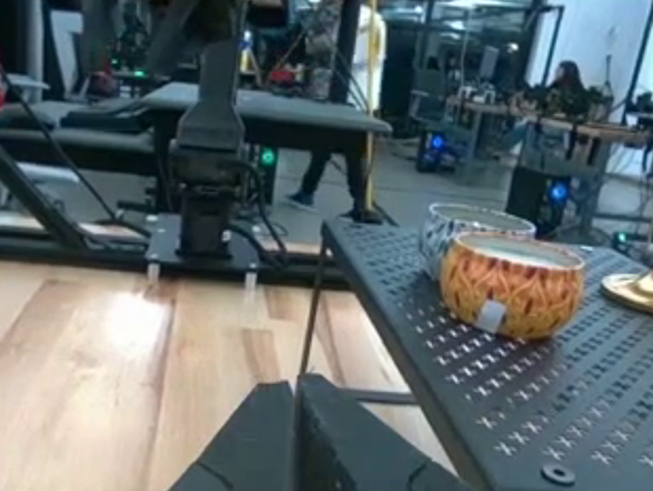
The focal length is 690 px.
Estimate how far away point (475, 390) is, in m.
0.249
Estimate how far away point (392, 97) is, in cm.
427.9
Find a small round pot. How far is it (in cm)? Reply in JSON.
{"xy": [512, 279], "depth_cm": 29.2}
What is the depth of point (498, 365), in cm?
27.5
